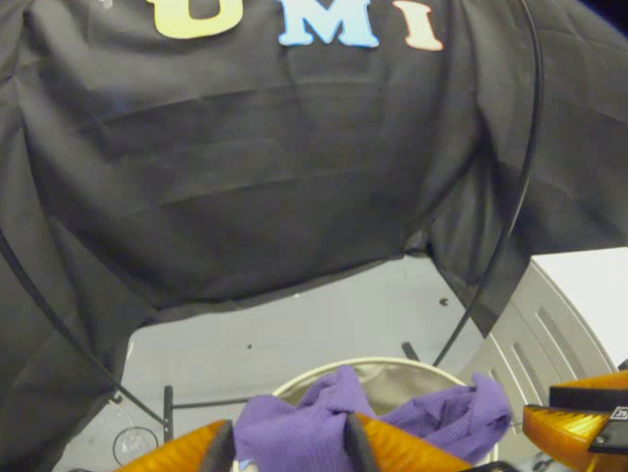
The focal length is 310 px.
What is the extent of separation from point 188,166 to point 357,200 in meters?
0.526

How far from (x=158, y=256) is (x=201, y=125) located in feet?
1.717

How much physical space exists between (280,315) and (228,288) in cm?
22.4

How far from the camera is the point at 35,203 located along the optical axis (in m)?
0.650

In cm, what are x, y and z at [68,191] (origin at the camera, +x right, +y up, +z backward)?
(-79.2, 20.0, -74.5)

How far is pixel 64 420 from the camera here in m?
0.631

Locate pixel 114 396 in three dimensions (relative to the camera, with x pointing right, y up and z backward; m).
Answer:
(-0.770, -0.696, -0.828)

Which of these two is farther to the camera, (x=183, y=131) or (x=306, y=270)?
(x=306, y=270)

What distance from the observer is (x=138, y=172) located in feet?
2.601

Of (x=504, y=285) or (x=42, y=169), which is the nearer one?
(x=42, y=169)

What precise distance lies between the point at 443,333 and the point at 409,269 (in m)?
0.335

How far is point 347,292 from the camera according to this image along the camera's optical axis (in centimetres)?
109.1

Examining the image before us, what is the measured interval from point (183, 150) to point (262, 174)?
0.247 meters

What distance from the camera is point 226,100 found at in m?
0.741

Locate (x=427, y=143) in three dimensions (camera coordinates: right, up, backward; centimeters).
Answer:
(35.6, 33.3, -86.0)

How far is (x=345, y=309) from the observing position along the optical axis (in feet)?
3.387

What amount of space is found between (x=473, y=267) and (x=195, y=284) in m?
1.122

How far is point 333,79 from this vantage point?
73.3 centimetres

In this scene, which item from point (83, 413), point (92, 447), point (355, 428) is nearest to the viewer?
point (355, 428)

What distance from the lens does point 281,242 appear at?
0.987m

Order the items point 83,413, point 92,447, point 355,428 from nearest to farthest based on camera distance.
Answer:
point 355,428, point 92,447, point 83,413

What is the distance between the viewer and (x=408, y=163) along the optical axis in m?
0.893

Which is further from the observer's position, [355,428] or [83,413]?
[83,413]
